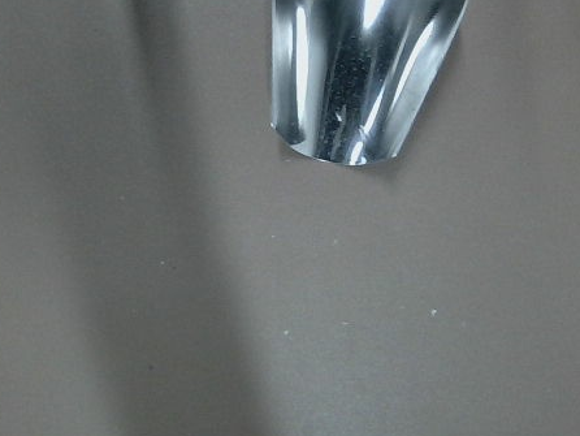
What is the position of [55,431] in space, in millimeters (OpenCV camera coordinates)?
(-140, 127, 364)

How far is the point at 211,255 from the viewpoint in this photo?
13.68 inches

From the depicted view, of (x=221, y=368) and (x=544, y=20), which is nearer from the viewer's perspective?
(x=544, y=20)

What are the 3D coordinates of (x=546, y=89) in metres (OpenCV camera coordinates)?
(0.141, -0.071, 0.331)

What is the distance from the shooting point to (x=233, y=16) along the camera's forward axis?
12.90 inches

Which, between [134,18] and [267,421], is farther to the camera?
[267,421]

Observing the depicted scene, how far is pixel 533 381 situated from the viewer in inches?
13.98

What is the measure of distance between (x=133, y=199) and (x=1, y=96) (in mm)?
95

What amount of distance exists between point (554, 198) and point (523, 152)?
3.1 centimetres

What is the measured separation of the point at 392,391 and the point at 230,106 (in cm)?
18.9

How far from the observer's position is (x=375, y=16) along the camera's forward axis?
0.302 m

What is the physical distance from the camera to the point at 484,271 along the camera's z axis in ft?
1.136

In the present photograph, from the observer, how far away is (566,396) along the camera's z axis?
0.356 m

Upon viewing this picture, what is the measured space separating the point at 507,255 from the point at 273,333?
0.140 metres

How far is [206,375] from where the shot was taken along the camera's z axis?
1.174 ft

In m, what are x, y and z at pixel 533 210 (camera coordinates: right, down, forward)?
(0.136, -0.005, 0.341)

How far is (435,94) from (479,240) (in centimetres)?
8.6

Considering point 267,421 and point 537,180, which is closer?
point 537,180

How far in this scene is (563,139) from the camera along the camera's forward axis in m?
0.335

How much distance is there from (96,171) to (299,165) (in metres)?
0.116

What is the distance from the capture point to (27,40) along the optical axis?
0.331m
